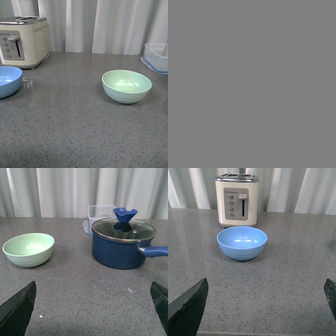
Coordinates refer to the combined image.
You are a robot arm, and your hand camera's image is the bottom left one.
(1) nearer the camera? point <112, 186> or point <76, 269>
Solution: Point <76, 269>
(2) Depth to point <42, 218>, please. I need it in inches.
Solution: ~30.1 in
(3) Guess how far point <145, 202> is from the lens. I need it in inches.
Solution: ~28.2 in
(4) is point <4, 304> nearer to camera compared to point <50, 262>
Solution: Yes
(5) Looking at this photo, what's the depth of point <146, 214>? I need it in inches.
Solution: ~29.9 in
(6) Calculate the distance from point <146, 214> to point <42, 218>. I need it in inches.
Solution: ~22.1 in
